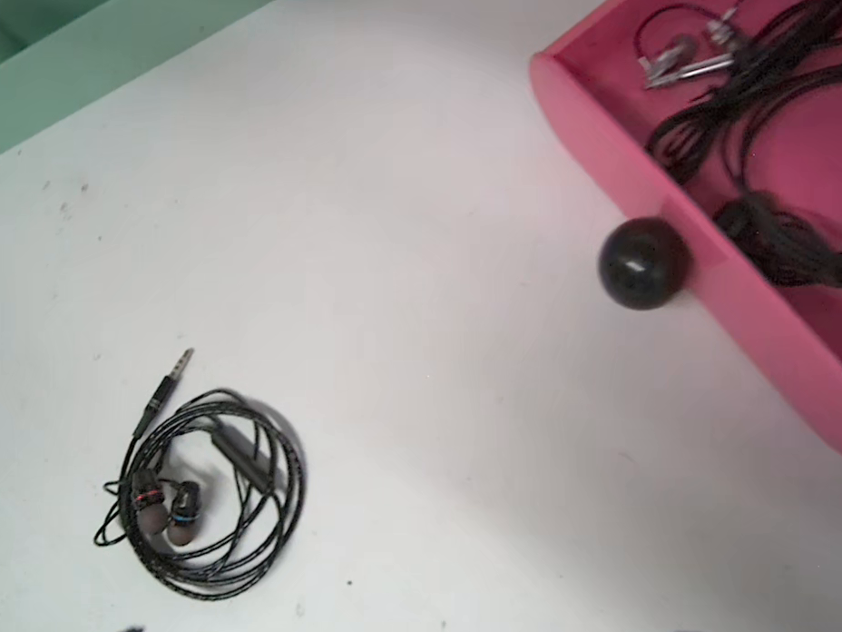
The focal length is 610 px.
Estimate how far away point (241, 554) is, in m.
0.24
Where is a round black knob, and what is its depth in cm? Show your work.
Pixel: (643, 261)
Opposite edges: (613, 232), (672, 295)
Apparent span = √((672 - 613)² + (295 - 232)²) = 86 px
Actual span ≈ 2.8 cm
Distance from the camera = focal length × actual span / apparent span = 610 × 2.8 / 86 = 19.9 cm
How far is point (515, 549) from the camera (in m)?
0.22
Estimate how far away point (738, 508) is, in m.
0.20
